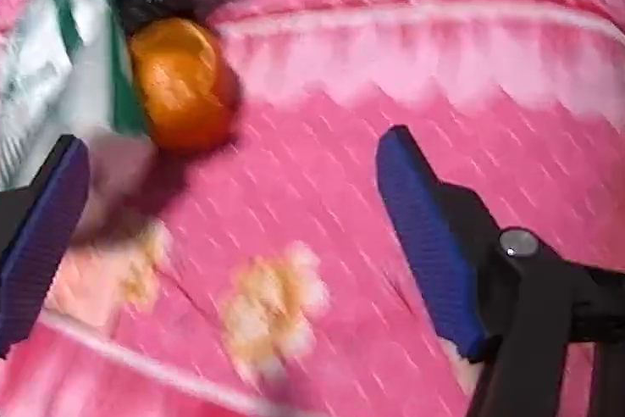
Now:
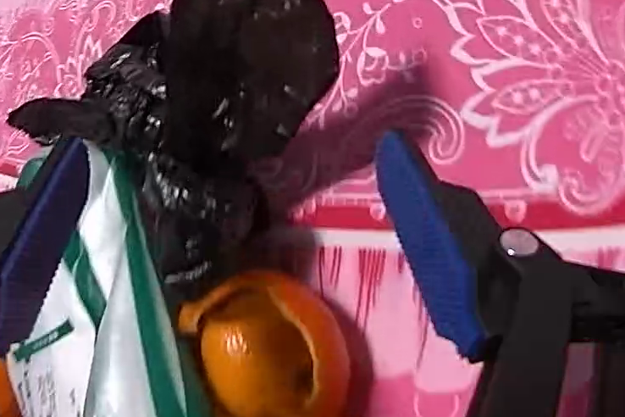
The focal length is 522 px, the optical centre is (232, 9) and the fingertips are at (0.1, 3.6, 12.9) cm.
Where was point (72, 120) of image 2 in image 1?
out of view
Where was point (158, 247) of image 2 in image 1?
[126, 15]
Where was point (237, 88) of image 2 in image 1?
out of view
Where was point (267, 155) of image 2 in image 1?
out of view
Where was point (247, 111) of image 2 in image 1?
out of view
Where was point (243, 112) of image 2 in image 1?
out of view
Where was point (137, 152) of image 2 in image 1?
out of view
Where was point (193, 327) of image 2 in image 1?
[140, 55]
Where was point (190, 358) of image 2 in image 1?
[135, 70]
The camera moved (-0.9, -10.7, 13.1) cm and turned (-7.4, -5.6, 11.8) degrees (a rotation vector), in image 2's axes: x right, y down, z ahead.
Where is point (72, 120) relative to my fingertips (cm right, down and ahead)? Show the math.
In image 1: out of view, so can't triangulate
Depth by eye ≈ 21.7 cm
Right of the camera ≈ -7.0 cm
Down from the camera ≈ 4.9 cm
From the fingertips = (right, down, depth) - fingertips = (-7.0, 4.9, 21.7) - (0.1, 3.6, 12.9) = (-7.1, 1.3, 8.8) cm
Between the fingers? no
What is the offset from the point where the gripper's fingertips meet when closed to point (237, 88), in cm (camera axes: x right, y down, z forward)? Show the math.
In image 1: out of view, so can't triangulate
Depth by eye ≈ 14.8 cm
Right of the camera = (x - centre x) × depth / focal length = (237 - 232) × 14.8 / 522 = 0.1 cm
Down from the camera = (y - centre y) × depth / focal length = (88 - 9) × 14.8 / 522 = 2.2 cm
From the fingertips = (right, down, depth) - fingertips = (0.1, 2.2, 14.8) - (0.1, 3.6, 12.9) = (0.0, -1.4, 1.9) cm
Between the fingers? no
